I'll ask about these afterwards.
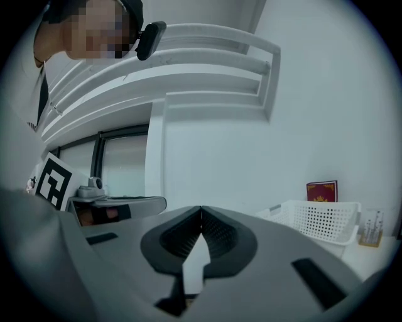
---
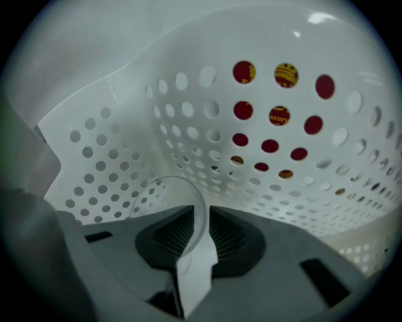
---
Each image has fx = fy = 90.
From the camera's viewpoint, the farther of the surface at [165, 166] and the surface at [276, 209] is the surface at [165, 166].
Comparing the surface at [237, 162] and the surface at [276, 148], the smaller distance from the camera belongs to the surface at [276, 148].
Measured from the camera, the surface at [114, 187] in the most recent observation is 7 cm away.
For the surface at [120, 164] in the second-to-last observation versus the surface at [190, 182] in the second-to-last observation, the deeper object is the surface at [120, 164] in the second-to-last observation.
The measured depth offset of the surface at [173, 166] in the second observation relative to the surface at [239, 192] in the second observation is 3 cm.
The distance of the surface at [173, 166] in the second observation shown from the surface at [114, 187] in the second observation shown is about 7 cm.
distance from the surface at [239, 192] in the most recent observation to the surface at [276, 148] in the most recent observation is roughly 6 cm
